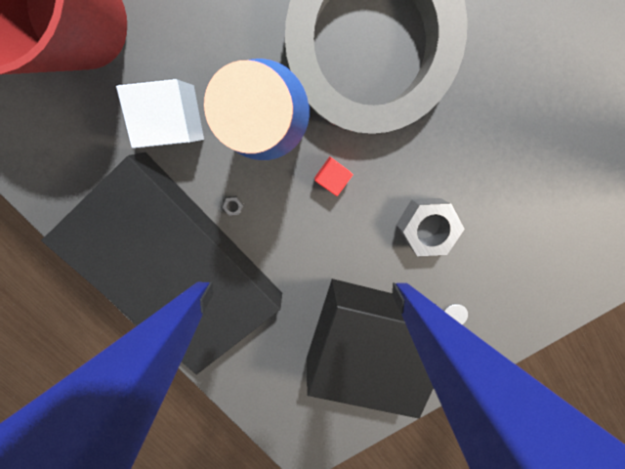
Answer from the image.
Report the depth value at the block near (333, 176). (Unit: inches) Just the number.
9.6
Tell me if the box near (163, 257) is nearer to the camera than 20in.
yes
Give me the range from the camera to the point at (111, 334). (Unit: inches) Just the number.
43.3
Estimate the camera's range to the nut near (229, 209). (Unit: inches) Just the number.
10.4
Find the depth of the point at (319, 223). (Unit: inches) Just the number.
10.8
